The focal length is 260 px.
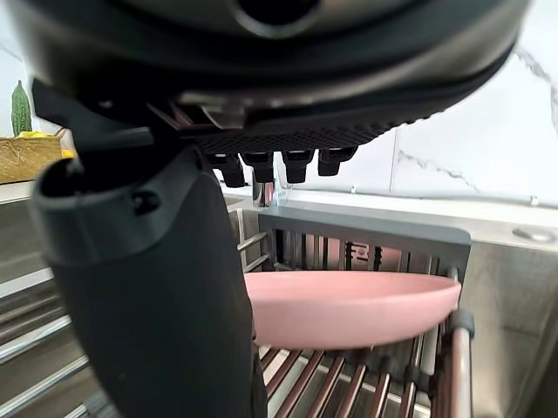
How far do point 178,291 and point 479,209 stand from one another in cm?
34.8

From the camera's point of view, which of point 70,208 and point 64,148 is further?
point 64,148

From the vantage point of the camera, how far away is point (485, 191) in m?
0.319

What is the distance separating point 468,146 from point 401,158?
0.075m

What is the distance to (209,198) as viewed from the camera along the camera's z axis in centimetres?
6.2

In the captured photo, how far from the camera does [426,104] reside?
54mm

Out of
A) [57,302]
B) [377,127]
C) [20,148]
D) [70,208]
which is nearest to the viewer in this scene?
[70,208]

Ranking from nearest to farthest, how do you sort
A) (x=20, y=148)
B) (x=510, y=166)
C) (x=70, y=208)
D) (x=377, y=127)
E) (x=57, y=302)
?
(x=70, y=208)
(x=377, y=127)
(x=57, y=302)
(x=510, y=166)
(x=20, y=148)

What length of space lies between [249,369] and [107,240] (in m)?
0.055

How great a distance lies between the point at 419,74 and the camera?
4.8 cm

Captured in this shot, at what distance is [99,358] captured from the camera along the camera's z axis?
2.00 inches

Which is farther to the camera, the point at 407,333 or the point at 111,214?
the point at 407,333

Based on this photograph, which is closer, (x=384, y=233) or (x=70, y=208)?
(x=70, y=208)

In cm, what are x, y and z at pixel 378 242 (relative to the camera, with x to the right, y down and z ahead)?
(8.6, 2.7, 23.8)

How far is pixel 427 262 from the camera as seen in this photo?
0.220m

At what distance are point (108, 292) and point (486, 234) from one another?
269 mm

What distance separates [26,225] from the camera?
18.19 inches

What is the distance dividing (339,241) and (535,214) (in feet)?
0.725

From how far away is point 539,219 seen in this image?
0.270 m

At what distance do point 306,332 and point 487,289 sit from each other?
189mm

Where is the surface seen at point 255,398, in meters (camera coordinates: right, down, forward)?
(-0.009, 0.057, 0.080)

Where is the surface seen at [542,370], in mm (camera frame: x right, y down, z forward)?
(188, 115, 184)

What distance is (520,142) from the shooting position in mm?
293
